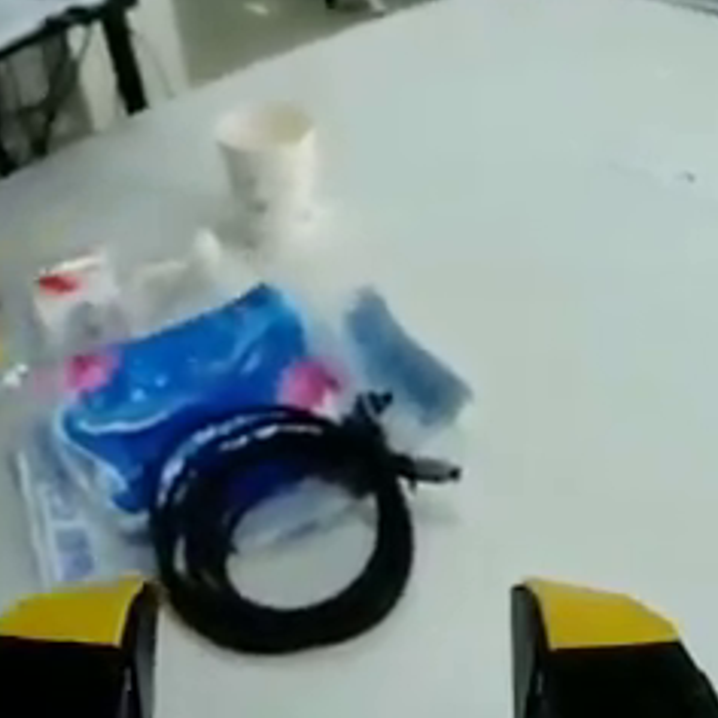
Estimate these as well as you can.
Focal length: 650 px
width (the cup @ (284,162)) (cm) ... 5.3
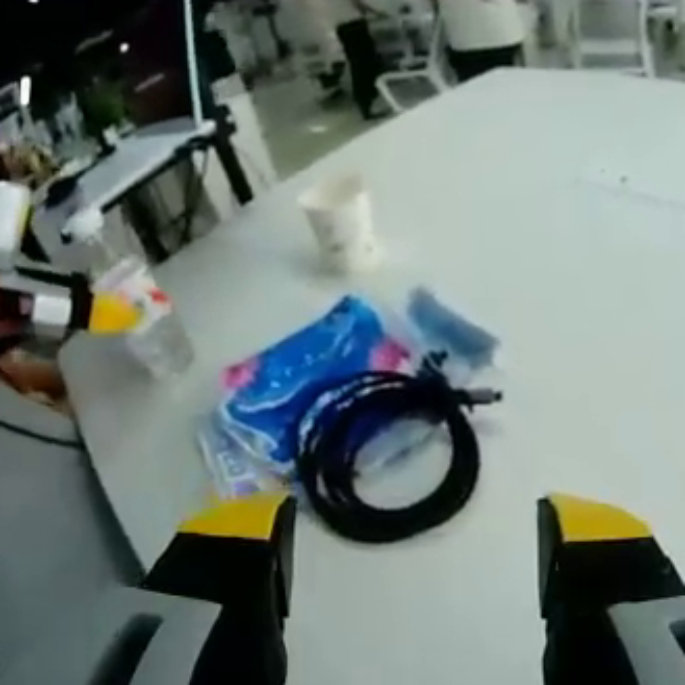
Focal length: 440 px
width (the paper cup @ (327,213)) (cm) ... 5.7
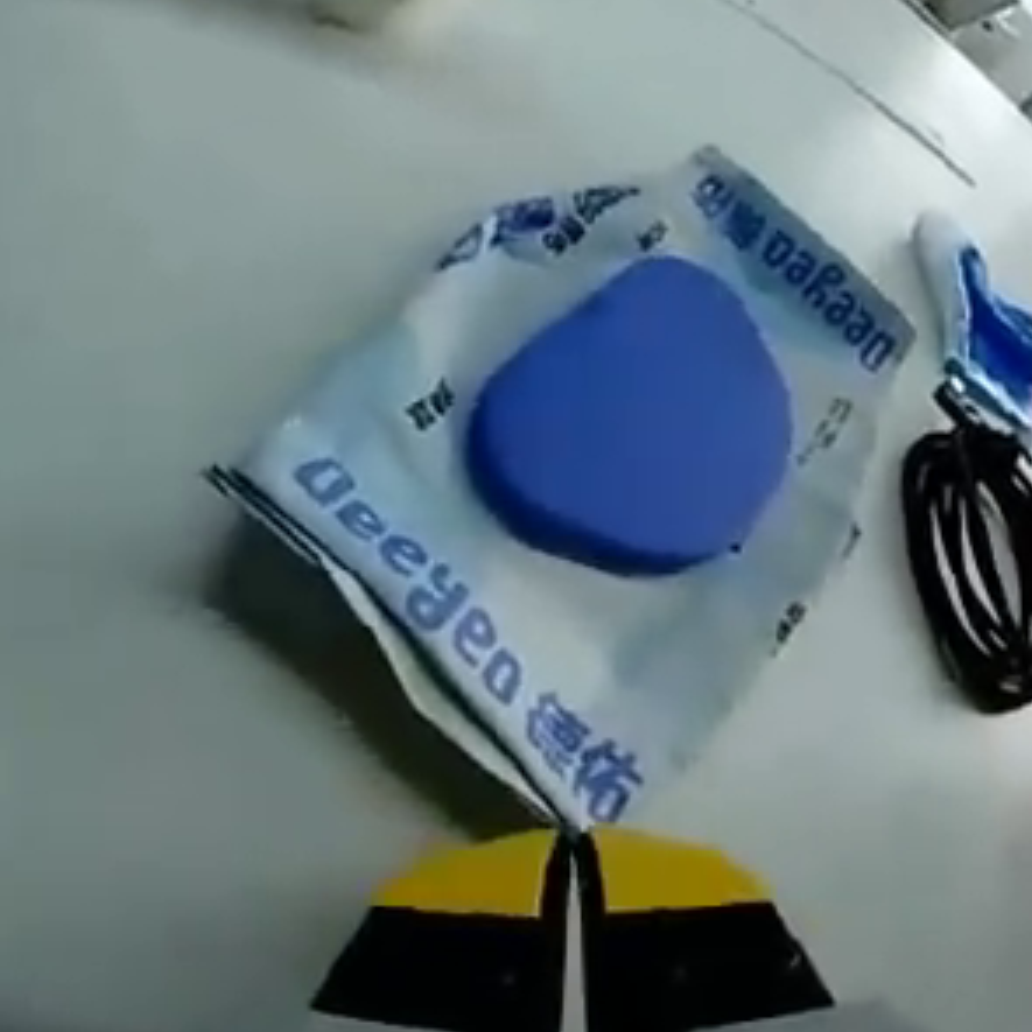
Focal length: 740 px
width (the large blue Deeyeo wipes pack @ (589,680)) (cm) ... 12.6
